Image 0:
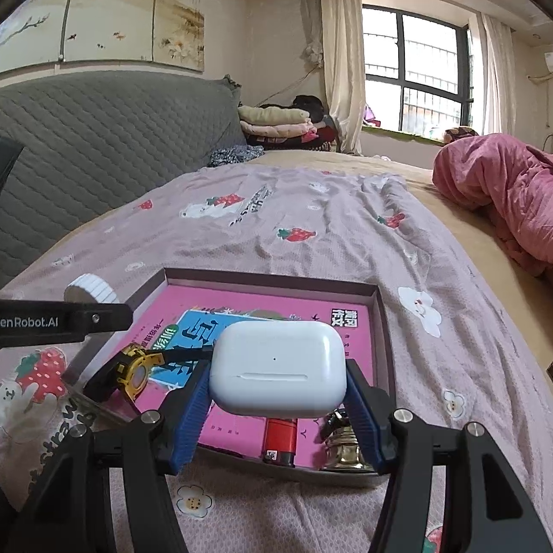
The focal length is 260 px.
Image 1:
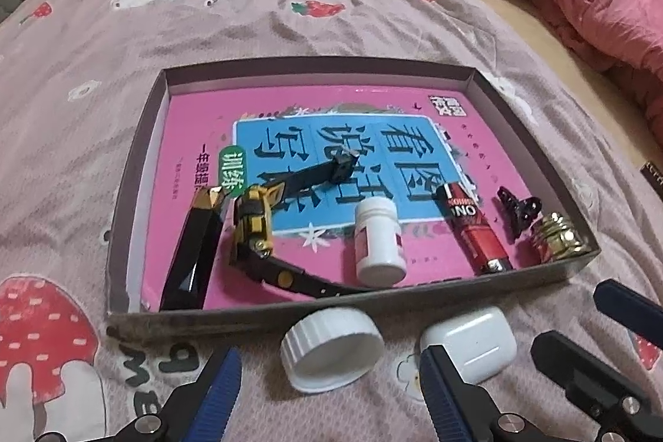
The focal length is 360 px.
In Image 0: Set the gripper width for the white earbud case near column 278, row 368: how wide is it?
56 millimetres
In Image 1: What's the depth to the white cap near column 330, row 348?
162 millimetres
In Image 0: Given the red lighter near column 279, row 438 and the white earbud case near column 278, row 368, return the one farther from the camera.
The red lighter
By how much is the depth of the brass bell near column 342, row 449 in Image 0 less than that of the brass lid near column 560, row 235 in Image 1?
59 millimetres
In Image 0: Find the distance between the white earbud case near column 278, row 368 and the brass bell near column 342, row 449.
93 millimetres
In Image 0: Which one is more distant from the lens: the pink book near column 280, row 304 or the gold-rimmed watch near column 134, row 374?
The pink book
